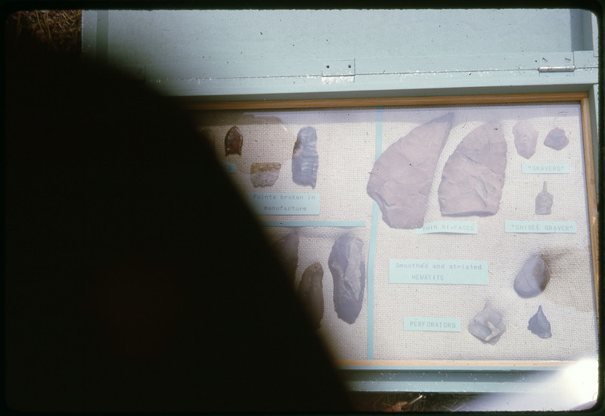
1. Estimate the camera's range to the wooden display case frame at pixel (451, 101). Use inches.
11.5 inches.
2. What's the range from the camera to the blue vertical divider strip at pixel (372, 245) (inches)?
11.5 inches.
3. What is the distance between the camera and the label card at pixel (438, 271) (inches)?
11.5 inches.
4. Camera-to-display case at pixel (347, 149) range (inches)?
11.8 inches.
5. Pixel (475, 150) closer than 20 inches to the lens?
Yes.
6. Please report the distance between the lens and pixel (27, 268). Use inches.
11.8 inches.
